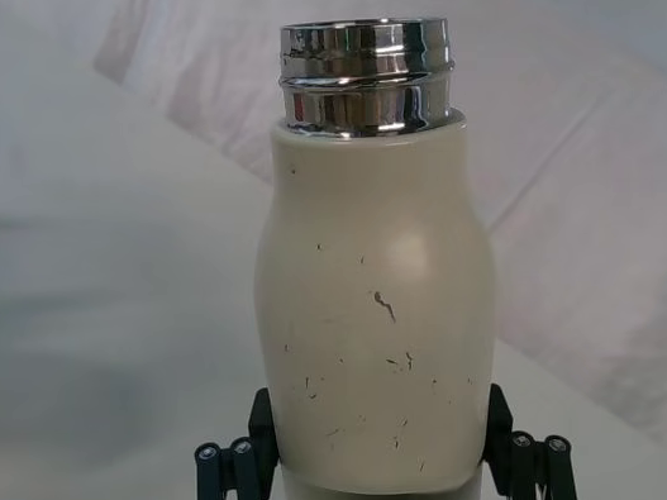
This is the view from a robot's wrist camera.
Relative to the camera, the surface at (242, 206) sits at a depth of 51.5 centimeters.
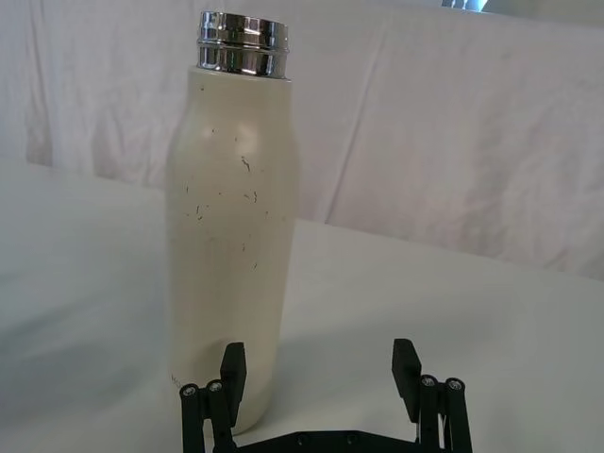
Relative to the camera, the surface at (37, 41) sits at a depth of 57.7 centimeters.
